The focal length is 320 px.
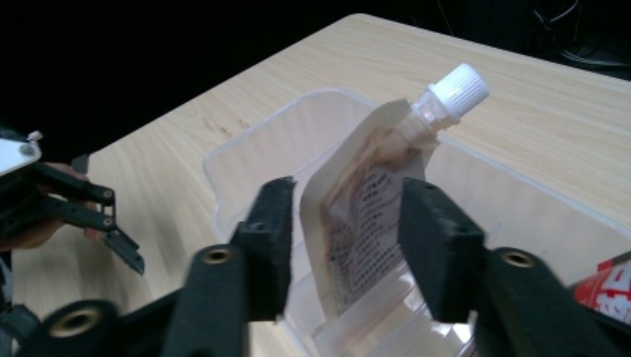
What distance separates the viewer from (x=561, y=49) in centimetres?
133.0

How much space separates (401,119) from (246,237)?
0.297 feet

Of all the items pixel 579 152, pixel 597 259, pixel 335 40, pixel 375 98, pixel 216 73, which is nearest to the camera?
pixel 597 259

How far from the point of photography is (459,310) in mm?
75

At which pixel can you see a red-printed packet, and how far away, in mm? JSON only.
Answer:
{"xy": [613, 286], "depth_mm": 114}

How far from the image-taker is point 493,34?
1.200 m

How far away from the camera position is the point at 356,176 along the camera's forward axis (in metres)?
0.132

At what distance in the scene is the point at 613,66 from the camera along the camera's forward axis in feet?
4.180

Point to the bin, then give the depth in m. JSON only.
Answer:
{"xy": [253, 156], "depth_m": 0.259}

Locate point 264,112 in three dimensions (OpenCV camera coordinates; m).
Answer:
(-0.067, -0.087, 0.426)

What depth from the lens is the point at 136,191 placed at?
1.215ft

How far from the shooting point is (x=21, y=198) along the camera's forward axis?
0.218 metres

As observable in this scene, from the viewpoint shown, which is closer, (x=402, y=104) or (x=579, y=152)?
(x=402, y=104)

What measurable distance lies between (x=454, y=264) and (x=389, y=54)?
44.1 cm

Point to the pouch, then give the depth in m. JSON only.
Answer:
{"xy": [365, 238], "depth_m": 0.155}

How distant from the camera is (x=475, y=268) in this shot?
0.234 ft

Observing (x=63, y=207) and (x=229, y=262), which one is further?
(x=63, y=207)

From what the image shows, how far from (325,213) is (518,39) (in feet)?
4.435

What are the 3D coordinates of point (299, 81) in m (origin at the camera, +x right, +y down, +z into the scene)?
(-0.022, -0.139, 0.462)

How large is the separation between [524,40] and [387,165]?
4.537ft
